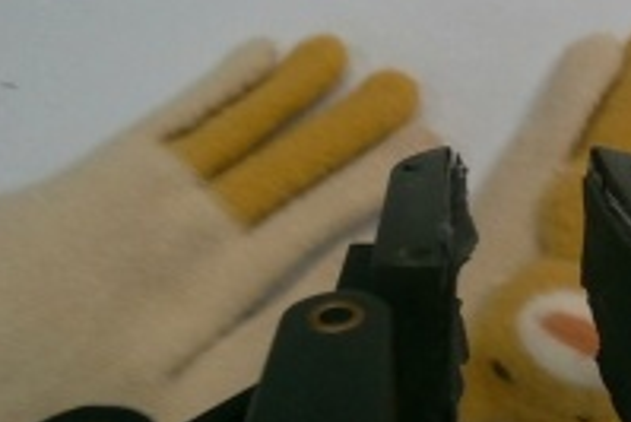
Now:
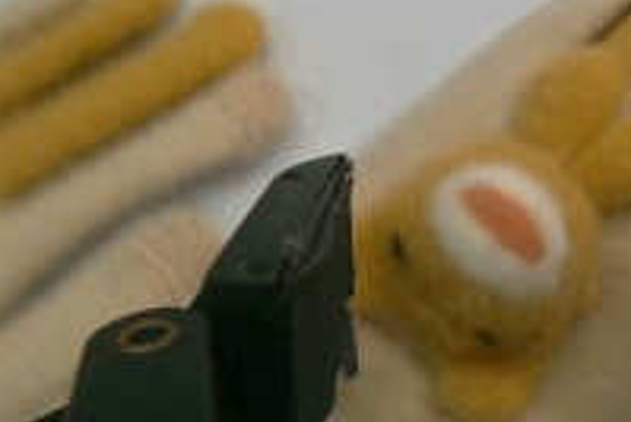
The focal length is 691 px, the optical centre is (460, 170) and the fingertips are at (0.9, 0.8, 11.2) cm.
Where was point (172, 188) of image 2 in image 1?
[367, 217]
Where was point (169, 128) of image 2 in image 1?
[360, 169]
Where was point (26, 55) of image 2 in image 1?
[245, 111]
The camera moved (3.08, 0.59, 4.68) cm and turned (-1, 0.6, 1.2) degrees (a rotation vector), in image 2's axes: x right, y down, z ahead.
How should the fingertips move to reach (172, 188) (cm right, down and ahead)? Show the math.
Same point in image 1: (367, 217)
Lens distortion: small
Without the rotation = (367, 217) rotated by (1, -0.6, -1.2) degrees = (361, 207)
Shift in x = 361 - 172 = 189 px
Pixels from centre = 361 - 460 = -99 px
Depth = (focal length * move right - pixels from centre * move ahead) / shift = (691 * 3.08 - (-99) * 4.68) / 189 = (2128.28 - (-463.32)) / 189 = 2591.6 / 189 = 13.7 cm
Right of the camera = (x - centre x) * depth / focal length = (172 - 460) * 13.7 / 691 = -5.7 cm
Down from the camera = (y - centre y) * depth / focal length = (188 - 170) * 13.7 / 691 = 0.4 cm
From the fingertips = (right, down, depth) - fingertips = (-5.7, 0.4, 13.7) - (0.9, 0.8, 11.2) = (-6.6, -0.4, 2.5) cm
Would the fingertips close on that exact spot? no
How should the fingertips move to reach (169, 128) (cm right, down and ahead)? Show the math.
Same point in image 1: (360, 169)
Lens distortion: small
Without the rotation = (360, 169) rotated by (1, -0.6, -1.2) degrees = (352, 159)
Shift in x = 352 - 169 = 183 px
Pixels from centre = 352 - 460 = -108 px
Depth = (focal length * move right - pixels from centre * move ahead) / shift = (691 * 3.08 - (-108) * 4.68) / 183 = (2128.28 - (-505.44)) / 183 = 2633.72 / 183 = 14.4 cm
Right of the camera = (x - centre x) * depth / focal length = (169 - 460) * 14.4 / 691 = -6.1 cm
Down from the camera = (y - centre y) * depth / focal length = (128 - 170) * 14.4 / 691 = -0.9 cm
From the fingertips = (right, down, depth) - fingertips = (-6.1, -0.9, 14.4) - (0.9, 0.8, 11.2) = (-7.0, -1.7, 3.2) cm
Would the fingertips close on that exact spot? no
